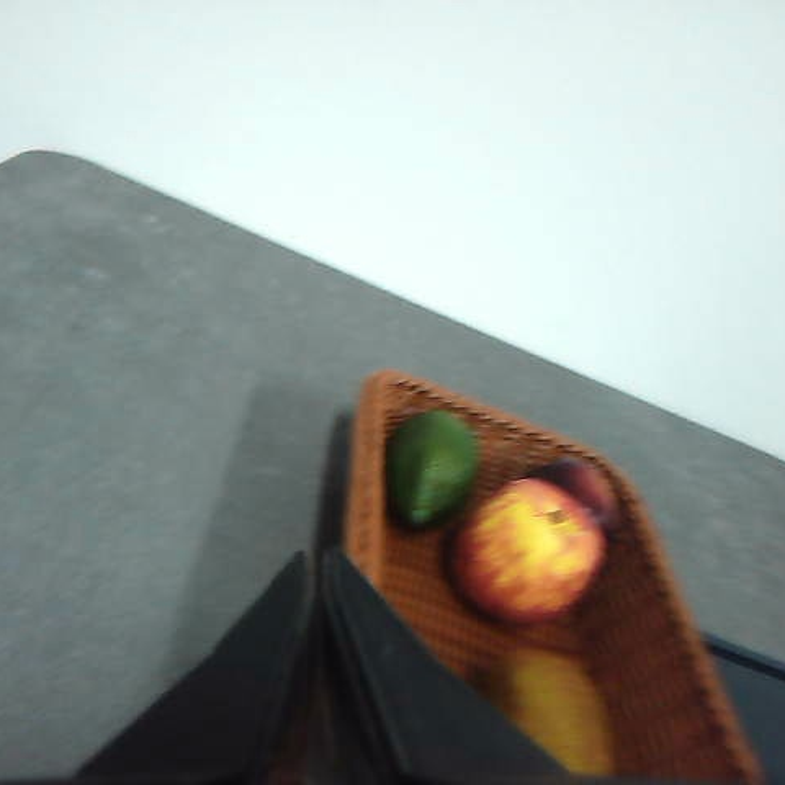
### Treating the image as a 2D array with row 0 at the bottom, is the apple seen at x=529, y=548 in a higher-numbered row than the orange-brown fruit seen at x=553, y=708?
yes

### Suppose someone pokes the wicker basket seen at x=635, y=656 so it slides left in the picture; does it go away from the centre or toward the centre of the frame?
toward the centre

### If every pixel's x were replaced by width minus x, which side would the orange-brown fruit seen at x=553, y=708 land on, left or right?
left

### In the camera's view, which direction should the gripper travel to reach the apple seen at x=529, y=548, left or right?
right

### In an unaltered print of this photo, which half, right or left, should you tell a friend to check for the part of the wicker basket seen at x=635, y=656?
right

